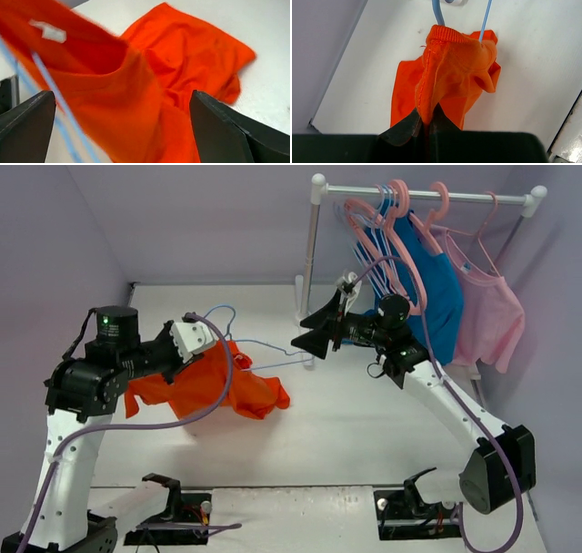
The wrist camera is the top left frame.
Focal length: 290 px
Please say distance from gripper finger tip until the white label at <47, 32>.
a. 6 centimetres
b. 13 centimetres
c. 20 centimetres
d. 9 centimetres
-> b
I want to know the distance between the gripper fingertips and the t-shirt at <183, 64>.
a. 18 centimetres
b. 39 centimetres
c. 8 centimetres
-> b
